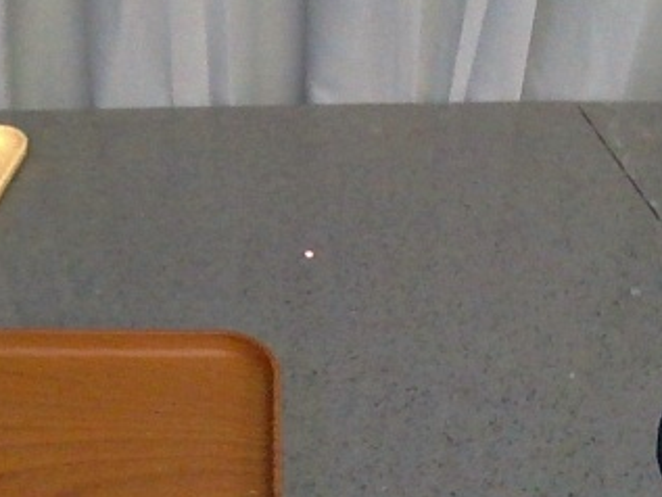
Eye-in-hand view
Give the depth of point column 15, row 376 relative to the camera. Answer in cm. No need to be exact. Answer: 43 centimetres
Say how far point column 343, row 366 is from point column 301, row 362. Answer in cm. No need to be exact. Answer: 2 centimetres
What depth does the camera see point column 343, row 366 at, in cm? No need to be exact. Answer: 45 centimetres
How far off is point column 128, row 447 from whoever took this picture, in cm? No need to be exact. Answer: 40 centimetres
